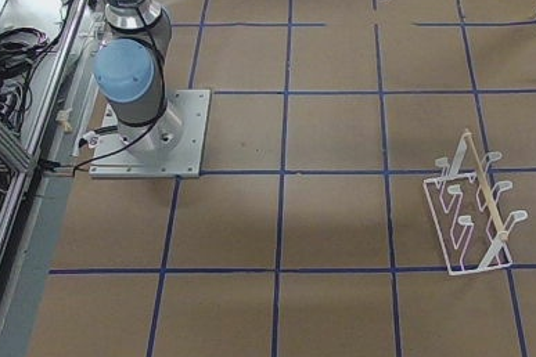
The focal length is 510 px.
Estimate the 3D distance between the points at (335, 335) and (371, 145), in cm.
45.8
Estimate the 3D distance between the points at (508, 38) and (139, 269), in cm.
111.5
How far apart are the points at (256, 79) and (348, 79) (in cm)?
23.8
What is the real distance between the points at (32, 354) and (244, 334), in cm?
40.7
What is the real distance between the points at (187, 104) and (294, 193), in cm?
37.0
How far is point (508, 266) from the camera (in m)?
1.06
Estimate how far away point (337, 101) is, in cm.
128.6
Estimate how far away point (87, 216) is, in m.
1.12
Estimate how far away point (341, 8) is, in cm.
145.2
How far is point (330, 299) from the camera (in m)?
1.03
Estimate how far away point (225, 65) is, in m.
1.34
